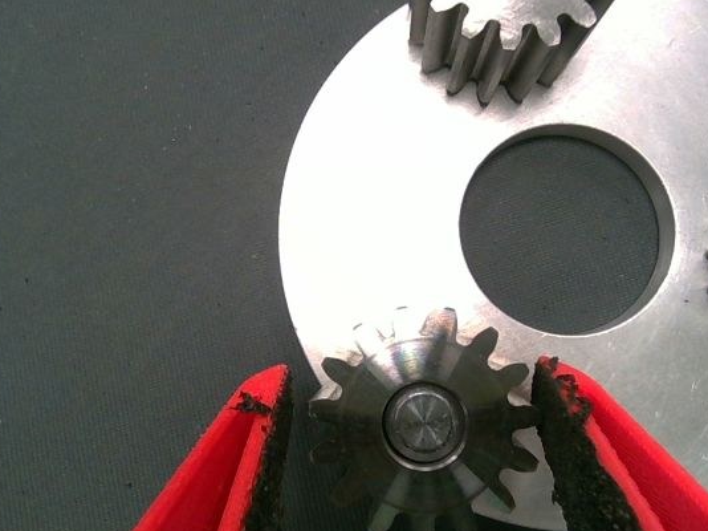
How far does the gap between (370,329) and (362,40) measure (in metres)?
0.08

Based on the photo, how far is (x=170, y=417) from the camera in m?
0.12

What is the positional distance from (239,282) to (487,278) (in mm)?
61

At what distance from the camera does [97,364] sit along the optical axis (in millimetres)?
125

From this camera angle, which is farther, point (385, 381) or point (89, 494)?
point (89, 494)

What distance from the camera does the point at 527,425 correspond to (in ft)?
0.30

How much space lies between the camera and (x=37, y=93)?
0.437 ft

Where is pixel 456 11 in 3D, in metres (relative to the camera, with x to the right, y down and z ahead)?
(0.022, -0.054, 0.104)

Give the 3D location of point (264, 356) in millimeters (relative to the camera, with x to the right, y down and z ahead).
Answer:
(-21, 22, 124)

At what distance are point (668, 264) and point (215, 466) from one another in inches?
4.30

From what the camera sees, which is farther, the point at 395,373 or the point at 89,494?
the point at 89,494

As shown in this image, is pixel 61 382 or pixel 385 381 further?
pixel 61 382

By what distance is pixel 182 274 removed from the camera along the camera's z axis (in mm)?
127

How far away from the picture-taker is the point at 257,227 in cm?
12.8

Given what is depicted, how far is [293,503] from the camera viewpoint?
12.0 centimetres

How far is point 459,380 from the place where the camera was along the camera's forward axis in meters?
0.09

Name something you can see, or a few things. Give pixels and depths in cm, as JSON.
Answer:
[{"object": "smaller gear", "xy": [423, 425], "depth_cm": 8.8}, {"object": "round steel plate", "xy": [362, 264], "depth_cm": 12.3}]
